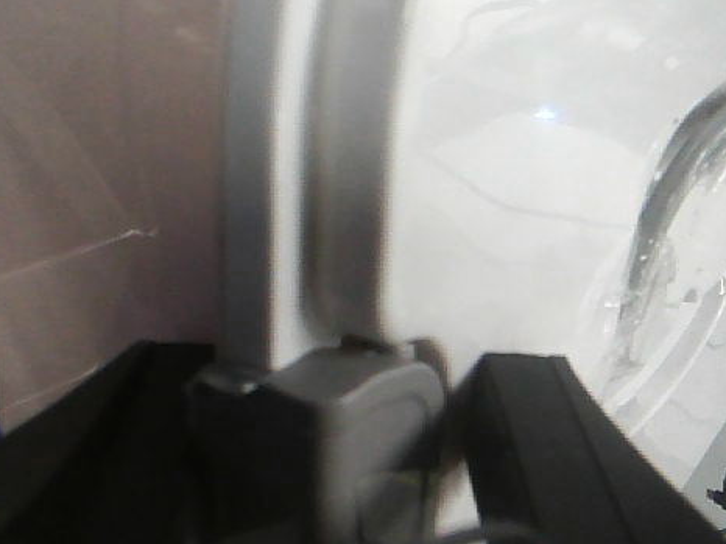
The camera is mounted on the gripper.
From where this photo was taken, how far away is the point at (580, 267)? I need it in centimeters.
Depth: 15.7 cm.
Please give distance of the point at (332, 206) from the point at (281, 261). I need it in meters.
The distance is about 0.009 m.
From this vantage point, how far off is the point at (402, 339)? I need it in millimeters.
It's about 103 mm away.
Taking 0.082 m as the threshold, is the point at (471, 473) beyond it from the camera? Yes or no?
yes
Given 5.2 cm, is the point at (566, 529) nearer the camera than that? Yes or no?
no
